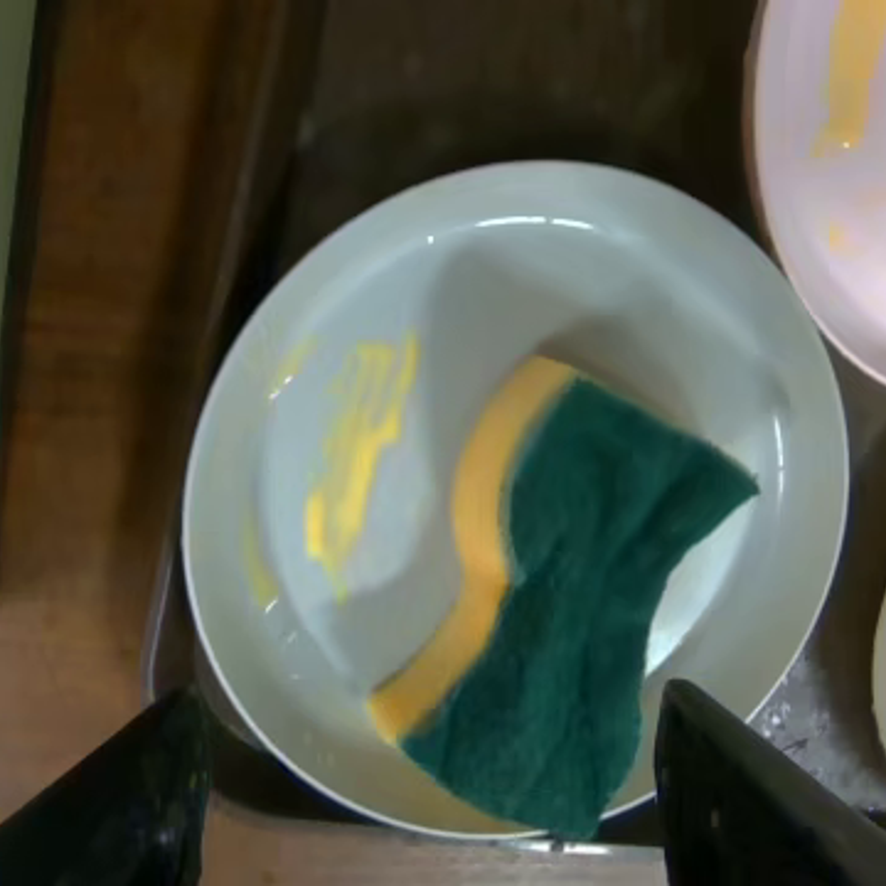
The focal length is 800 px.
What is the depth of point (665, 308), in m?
0.233
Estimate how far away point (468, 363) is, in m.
0.223
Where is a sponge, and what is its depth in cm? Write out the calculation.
Pixel: (591, 490)
Edge pixels: (459, 797), (639, 408)
Size in pixels = sqrt((639 - 459)^2 + (797 - 408)^2) = 429 px
Physical size ≈ 11.1 cm
Depth = focal length * physical size / size in pixels = 800 * 11.1 / 429 = 20.7 cm
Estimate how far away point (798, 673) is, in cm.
26.8
